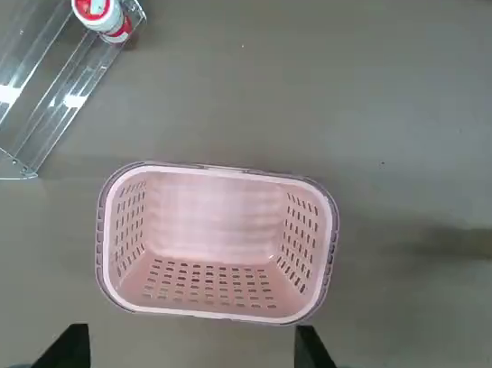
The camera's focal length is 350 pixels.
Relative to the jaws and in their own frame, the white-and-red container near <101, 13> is 0.13 m to the left, 0.26 m up and 0.31 m forward.
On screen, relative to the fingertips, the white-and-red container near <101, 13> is higher.
